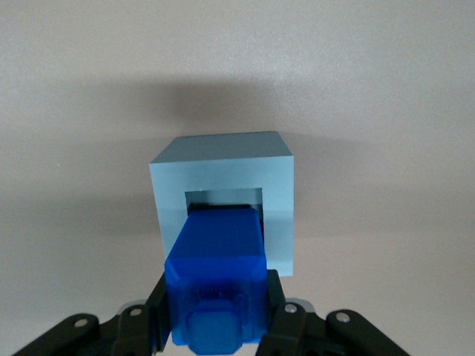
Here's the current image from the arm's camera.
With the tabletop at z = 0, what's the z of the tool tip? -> To bring its tips level with the tabletop, the hand must descend 11.8 centimetres.
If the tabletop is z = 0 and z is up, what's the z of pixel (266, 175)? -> Pixel (266, 175) is 8.0 centimetres above the tabletop.
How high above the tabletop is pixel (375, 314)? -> Measured up from the tabletop, pixel (375, 314) is at 0.0 centimetres.
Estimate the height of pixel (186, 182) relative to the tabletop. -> Relative to the tabletop, the height of pixel (186, 182) is 8.0 centimetres.
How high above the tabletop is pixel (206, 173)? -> Pixel (206, 173) is 8.0 centimetres above the tabletop.
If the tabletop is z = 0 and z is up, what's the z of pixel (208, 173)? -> Measured up from the tabletop, pixel (208, 173) is at 8.0 centimetres.
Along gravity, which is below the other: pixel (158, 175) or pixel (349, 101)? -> Of pixel (158, 175) and pixel (349, 101), pixel (349, 101) is lower.
